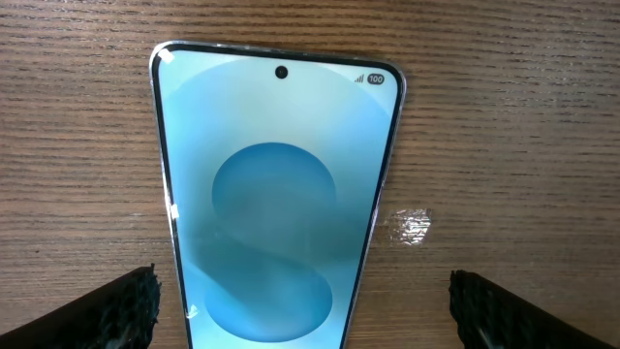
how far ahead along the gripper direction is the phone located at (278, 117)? 0.021 m forward.
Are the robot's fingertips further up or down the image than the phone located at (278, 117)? The robot's fingertips are further down in the image.
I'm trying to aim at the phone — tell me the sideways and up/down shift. Roughly 0.009 m to the left and 0.046 m up.
